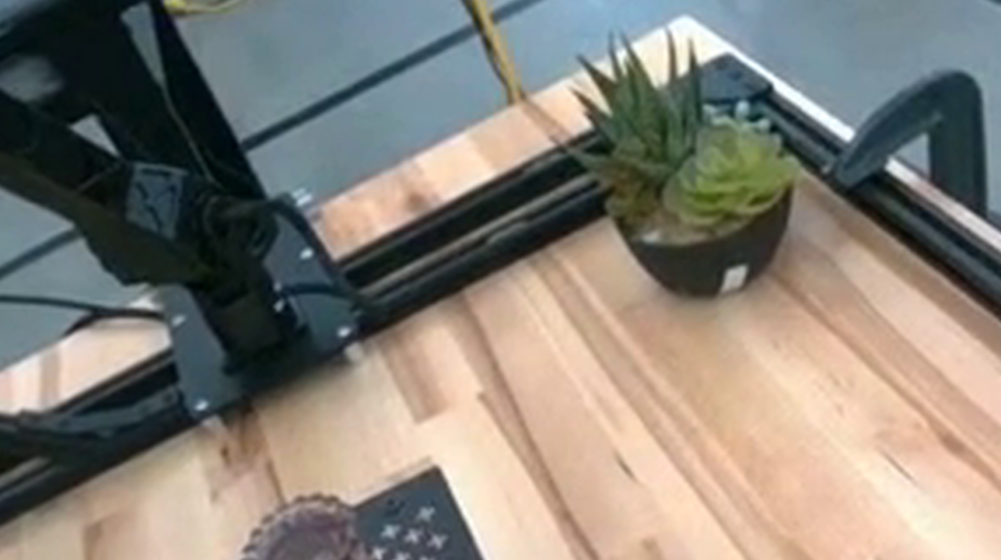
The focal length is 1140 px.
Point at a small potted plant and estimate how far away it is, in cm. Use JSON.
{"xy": [691, 166], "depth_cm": 64.1}
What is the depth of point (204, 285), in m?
0.74
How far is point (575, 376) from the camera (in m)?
0.68
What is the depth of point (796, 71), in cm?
225.0
